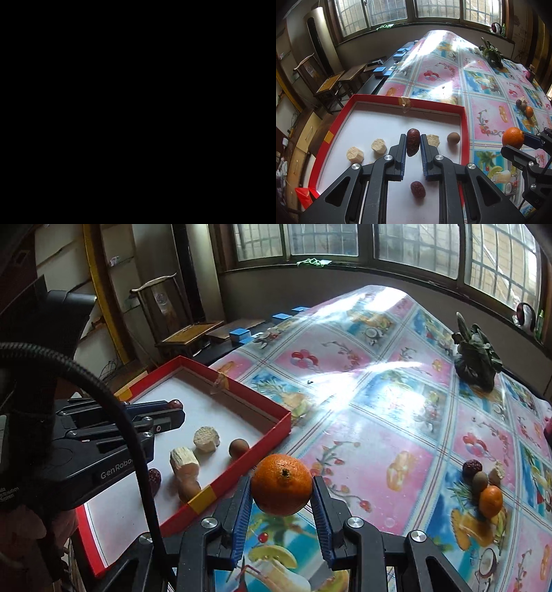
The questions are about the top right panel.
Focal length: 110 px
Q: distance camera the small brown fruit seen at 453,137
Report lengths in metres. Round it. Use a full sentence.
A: From the viewpoint of this photo, the small brown fruit seen at 453,137 is 0.16 metres away.
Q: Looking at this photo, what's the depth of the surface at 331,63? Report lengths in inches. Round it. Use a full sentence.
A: The camera is separated from the surface at 331,63 by 45 inches.
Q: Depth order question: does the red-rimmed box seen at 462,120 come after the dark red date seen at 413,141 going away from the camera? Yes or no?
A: Yes.
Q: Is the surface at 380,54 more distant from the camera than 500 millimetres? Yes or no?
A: Yes.
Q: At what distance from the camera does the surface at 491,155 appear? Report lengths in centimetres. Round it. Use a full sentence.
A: The surface at 491,155 is at a depth of 15 centimetres.
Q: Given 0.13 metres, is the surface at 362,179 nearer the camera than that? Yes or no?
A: Yes.
